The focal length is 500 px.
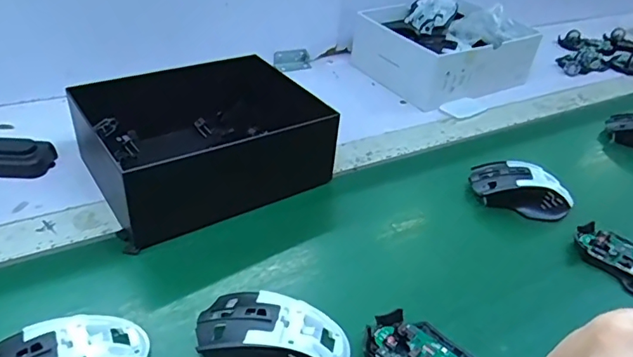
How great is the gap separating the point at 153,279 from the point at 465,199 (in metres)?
0.342

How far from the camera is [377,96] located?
77.9cm

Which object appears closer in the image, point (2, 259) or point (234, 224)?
point (2, 259)

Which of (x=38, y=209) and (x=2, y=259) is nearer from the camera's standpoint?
(x=2, y=259)

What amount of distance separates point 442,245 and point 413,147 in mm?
173

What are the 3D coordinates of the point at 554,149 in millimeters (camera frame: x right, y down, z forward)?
(319, -39, 674)

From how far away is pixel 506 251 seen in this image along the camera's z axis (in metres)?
0.516

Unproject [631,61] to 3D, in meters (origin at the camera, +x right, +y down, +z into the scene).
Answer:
(0.601, -0.223, 0.959)

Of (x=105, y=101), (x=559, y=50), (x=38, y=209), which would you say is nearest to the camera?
(x=38, y=209)

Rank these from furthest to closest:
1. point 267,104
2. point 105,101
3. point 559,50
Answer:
point 559,50, point 267,104, point 105,101

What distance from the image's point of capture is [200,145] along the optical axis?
607 mm

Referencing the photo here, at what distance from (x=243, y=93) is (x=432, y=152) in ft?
0.828

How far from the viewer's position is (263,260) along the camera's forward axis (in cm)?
46.3

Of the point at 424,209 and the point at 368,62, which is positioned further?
the point at 368,62

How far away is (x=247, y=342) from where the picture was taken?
35.7cm

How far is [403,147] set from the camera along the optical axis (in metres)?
0.649

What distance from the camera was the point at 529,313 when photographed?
0.452 m

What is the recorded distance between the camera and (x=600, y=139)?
718 mm

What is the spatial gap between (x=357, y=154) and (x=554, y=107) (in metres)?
0.364

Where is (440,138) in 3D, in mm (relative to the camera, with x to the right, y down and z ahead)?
(167, -53, 677)

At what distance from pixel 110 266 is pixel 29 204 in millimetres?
128

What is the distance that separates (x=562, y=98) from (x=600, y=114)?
0.067 meters

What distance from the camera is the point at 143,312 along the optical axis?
16.02 inches
